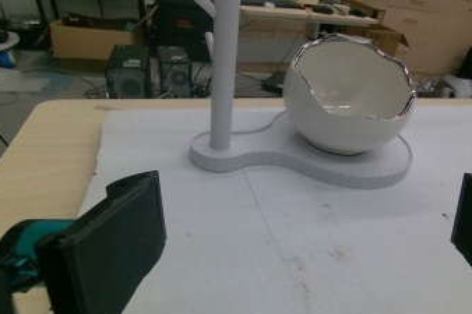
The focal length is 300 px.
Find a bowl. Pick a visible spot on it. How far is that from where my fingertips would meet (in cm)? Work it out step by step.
Where the fingertips would meet: pixel (303, 187), depth: about 11.4 cm
Bowl: pixel (348, 98), depth: about 36.6 cm
Forward = object depth - fingertip depth = 36.6 - 11.4 = 25.2 cm
Right of the fingertips: about 7.5 cm
Down from the fingertips: about -9.1 cm
Straight-line distance = sqrt(forward^2 + right^2 + down^2) = sqrt(25.2^2 + 7.5^2 + (-9.1)^2) = 27.8 cm
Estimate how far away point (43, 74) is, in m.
2.073
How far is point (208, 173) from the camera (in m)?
0.291
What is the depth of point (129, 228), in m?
0.072
